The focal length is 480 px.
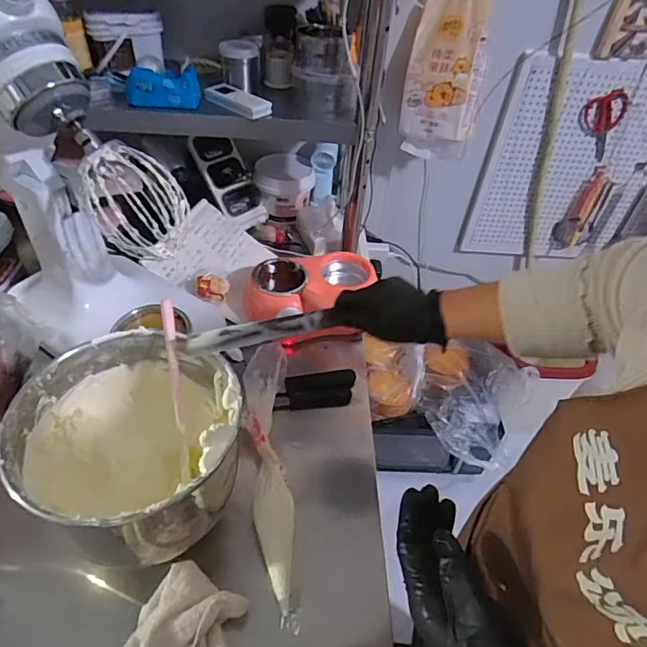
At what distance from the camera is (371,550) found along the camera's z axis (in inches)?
27.31

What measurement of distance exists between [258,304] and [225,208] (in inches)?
12.75

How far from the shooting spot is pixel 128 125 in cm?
75.4

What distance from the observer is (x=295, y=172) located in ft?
3.359

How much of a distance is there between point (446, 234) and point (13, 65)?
3.230 feet

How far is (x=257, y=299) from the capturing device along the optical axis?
80.3 cm

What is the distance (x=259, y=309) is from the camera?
79.6cm

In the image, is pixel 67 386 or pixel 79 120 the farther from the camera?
pixel 79 120

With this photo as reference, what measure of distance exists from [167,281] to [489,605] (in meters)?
0.736

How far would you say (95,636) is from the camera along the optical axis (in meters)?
0.571

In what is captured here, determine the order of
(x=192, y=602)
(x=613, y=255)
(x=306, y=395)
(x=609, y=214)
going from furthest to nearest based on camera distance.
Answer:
(x=609, y=214) > (x=306, y=395) > (x=192, y=602) > (x=613, y=255)

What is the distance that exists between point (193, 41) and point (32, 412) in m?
0.833

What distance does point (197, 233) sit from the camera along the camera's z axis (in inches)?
36.41

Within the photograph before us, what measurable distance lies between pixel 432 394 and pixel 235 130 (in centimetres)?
84.7

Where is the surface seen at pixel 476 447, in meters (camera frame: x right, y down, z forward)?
(0.401, 0.322, 1.268)

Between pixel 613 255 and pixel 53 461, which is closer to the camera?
pixel 613 255

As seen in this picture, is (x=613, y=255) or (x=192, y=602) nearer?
(x=613, y=255)

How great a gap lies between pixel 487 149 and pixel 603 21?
29.4 cm

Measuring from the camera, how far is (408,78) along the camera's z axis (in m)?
0.918

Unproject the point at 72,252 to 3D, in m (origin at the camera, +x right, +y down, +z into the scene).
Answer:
(-0.386, -0.110, 0.726)

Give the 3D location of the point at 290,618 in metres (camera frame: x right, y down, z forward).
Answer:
(-0.037, 0.329, 0.546)

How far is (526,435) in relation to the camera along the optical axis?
56.76 inches

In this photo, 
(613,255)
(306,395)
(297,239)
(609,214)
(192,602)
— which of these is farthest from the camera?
(609,214)
